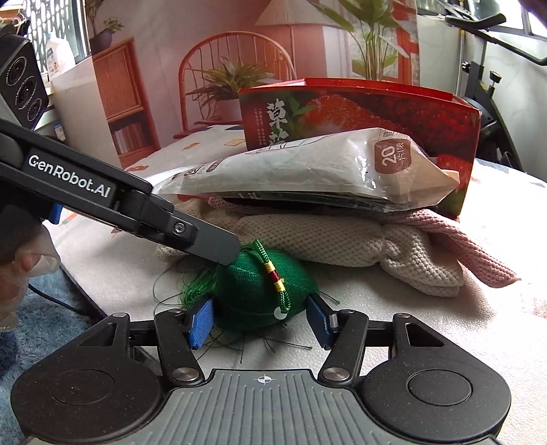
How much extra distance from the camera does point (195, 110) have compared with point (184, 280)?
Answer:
approx. 0.603 metres
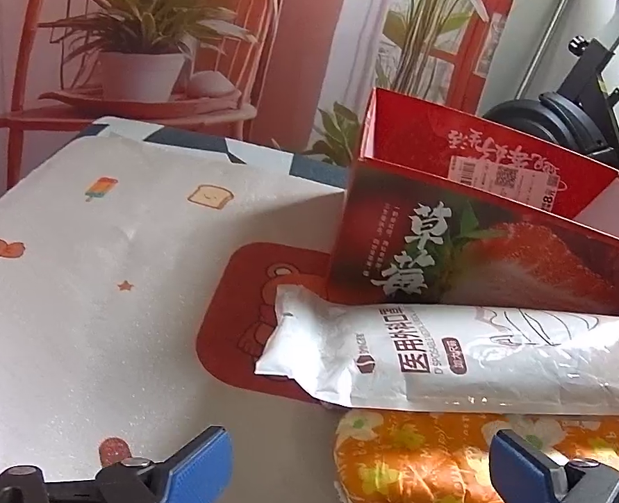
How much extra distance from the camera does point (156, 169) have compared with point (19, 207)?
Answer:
approx. 0.110 metres
